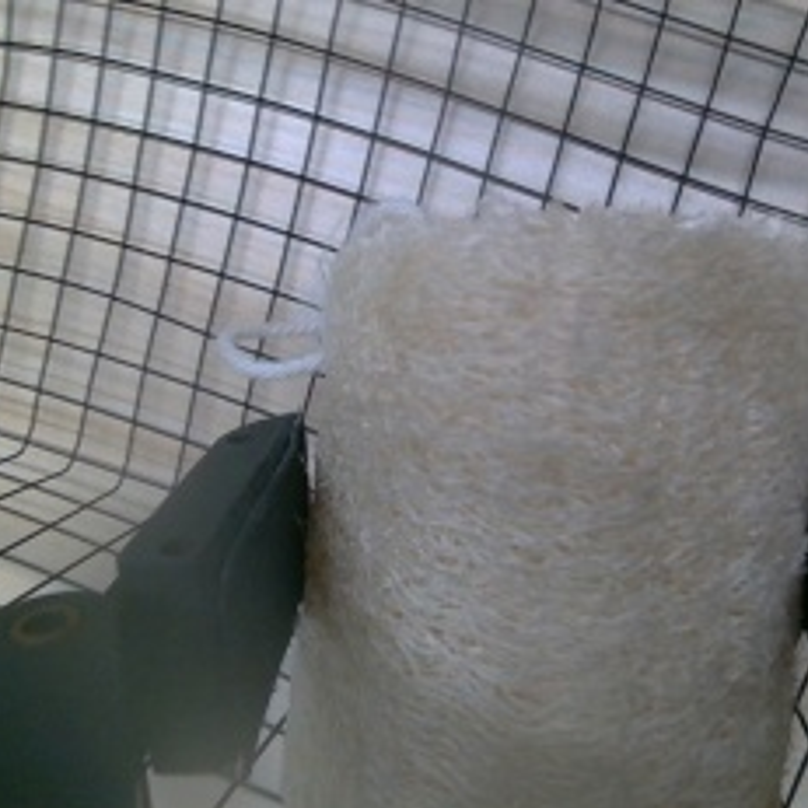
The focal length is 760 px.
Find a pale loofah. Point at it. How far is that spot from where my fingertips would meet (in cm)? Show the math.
Where the fingertips would meet: pixel (531, 463), depth ≈ 11.2 cm
Pale loofah: pixel (564, 508), depth ≈ 7.0 cm
Forward = object depth − fingertip depth = 7.0 − 11.2 = -4.2 cm
Right of the fingertips ≈ 0.0 cm
Down from the fingertips ≈ 0.2 cm
Total distance = √(forward² + right² + down²) = √((-4.2)² + 0.0² + 0.2²) = 4.2 cm
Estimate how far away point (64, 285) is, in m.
0.176
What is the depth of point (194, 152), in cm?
16.5
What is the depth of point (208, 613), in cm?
6.7
